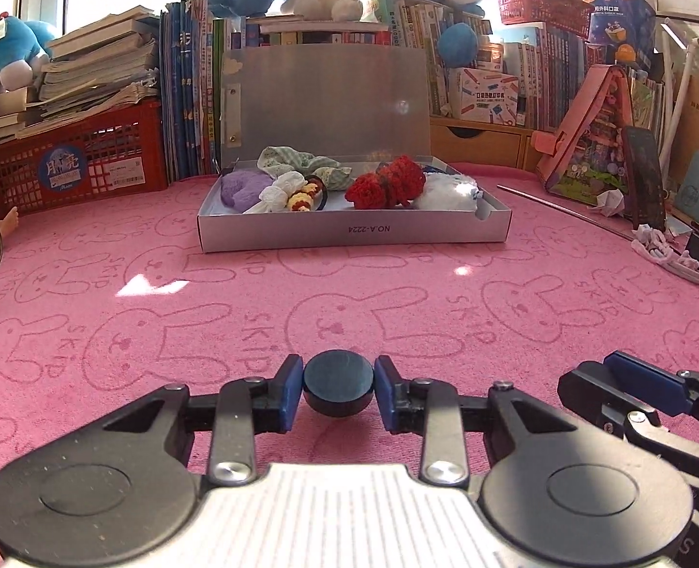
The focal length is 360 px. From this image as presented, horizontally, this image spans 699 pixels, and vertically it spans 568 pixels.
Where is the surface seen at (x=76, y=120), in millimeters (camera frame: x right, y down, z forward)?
(-350, -211, 331)

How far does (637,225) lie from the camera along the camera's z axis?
0.404 meters

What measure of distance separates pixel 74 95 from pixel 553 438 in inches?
23.81

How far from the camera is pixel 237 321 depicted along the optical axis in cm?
22.7

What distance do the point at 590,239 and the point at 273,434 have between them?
0.416 m

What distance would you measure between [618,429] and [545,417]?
6.0 centimetres

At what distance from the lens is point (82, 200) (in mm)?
460

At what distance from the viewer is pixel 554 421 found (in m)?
0.076

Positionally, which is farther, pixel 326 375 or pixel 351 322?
pixel 351 322

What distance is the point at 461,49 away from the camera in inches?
19.46

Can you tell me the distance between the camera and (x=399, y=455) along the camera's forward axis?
150 millimetres

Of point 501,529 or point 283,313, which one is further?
point 283,313

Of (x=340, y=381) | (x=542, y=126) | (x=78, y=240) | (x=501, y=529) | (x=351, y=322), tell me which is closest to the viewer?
(x=501, y=529)

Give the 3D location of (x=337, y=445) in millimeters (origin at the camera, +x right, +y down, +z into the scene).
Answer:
(-5, 74, 154)

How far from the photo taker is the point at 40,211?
0.439 metres

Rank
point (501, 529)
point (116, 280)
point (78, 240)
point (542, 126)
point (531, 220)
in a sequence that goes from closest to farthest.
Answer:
1. point (501, 529)
2. point (116, 280)
3. point (78, 240)
4. point (531, 220)
5. point (542, 126)

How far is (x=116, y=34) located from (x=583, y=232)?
688 millimetres

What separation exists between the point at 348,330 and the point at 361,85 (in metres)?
0.419

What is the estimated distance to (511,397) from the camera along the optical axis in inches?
3.56

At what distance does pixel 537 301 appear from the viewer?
0.258m

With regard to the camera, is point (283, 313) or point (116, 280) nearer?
point (283, 313)

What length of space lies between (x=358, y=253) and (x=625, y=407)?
24.0 cm

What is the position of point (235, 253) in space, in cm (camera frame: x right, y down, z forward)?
(-10.0, -2.7, 30.6)
